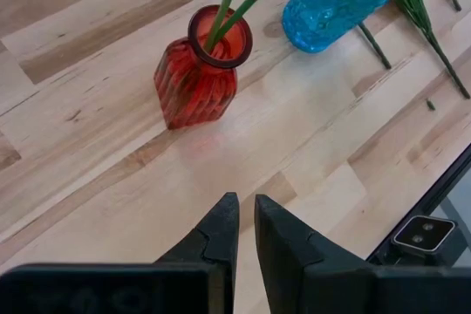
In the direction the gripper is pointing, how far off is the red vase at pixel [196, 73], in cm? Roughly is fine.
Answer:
9 centimetres more.
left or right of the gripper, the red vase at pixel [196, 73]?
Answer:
Should be left.
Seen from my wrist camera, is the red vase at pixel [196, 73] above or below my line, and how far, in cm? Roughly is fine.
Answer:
Go 5 centimetres up.
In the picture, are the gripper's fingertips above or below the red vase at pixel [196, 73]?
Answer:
The gripper's fingertips appear below the red vase at pixel [196, 73] in the picture.
